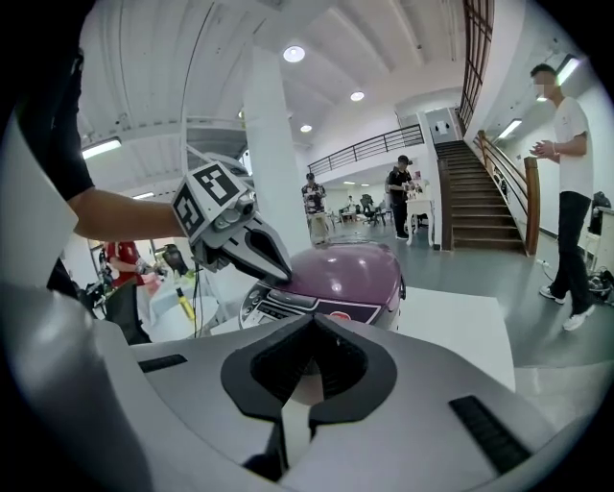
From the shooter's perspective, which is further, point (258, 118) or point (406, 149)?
point (406, 149)

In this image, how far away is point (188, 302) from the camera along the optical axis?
628 mm

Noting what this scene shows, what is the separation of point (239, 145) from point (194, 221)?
4.825 feet

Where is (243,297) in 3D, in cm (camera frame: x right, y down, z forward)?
(-52.6, 38.6, 96.8)

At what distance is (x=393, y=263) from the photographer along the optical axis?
0.22 metres

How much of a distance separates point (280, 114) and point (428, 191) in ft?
7.57

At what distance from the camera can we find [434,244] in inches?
73.54

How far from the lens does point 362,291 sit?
168 mm

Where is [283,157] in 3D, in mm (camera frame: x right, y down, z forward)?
(-208, -589, 870)

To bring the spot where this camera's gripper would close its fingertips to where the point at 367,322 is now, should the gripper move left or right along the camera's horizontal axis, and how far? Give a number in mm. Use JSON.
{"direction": "right", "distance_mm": 63}

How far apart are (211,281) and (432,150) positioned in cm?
282.9

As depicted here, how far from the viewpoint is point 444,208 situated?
1594mm

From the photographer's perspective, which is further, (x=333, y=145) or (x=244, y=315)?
(x=333, y=145)

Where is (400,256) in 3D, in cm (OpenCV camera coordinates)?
(130.6, 16.8, 201.0)

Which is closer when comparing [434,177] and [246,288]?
[246,288]

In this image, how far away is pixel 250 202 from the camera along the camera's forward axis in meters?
0.20

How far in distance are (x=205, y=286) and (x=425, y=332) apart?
5.445 ft

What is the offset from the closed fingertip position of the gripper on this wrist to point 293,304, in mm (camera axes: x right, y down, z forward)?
(-20, 20, 65)

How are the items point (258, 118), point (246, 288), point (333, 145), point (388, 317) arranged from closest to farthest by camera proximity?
1. point (388, 317)
2. point (258, 118)
3. point (246, 288)
4. point (333, 145)

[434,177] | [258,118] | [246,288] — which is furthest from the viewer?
[434,177]

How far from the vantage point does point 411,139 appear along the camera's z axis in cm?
436.7

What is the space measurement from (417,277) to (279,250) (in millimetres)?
1712

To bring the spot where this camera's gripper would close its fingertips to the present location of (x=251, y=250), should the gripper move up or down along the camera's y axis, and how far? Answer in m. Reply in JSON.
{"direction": "up", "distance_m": 0.046}

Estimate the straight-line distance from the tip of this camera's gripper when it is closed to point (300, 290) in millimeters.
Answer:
83

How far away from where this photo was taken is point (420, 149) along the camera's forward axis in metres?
3.97

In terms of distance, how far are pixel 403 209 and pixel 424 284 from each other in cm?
184.0

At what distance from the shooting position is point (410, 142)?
4.44 m
